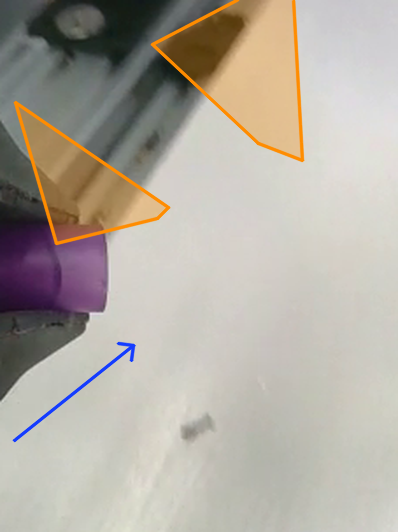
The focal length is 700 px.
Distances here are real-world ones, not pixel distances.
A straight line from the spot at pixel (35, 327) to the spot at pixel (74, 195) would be 0.22 m long.
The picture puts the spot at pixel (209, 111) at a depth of 0.36 m.
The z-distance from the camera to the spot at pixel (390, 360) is 0.25 m.
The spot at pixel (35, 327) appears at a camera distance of 0.11 m.
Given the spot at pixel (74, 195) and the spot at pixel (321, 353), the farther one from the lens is the spot at pixel (74, 195).
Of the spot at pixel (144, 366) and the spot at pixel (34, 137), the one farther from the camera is the spot at pixel (34, 137).
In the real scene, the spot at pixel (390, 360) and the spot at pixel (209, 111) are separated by 0.17 m, point to point.
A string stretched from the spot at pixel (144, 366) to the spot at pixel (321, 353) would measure 0.07 m.
